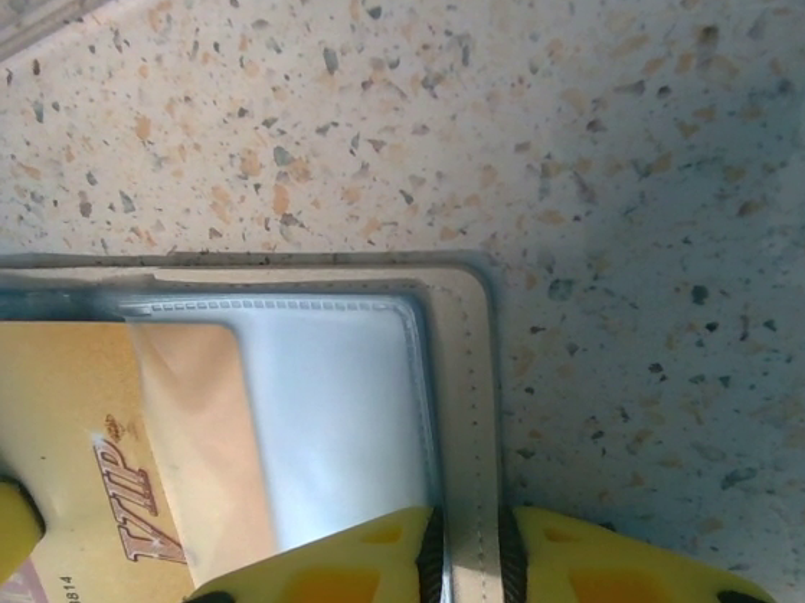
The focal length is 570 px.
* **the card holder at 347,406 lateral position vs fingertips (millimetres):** left by 20
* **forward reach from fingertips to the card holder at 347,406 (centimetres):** 0.7
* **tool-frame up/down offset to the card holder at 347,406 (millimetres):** up by 20
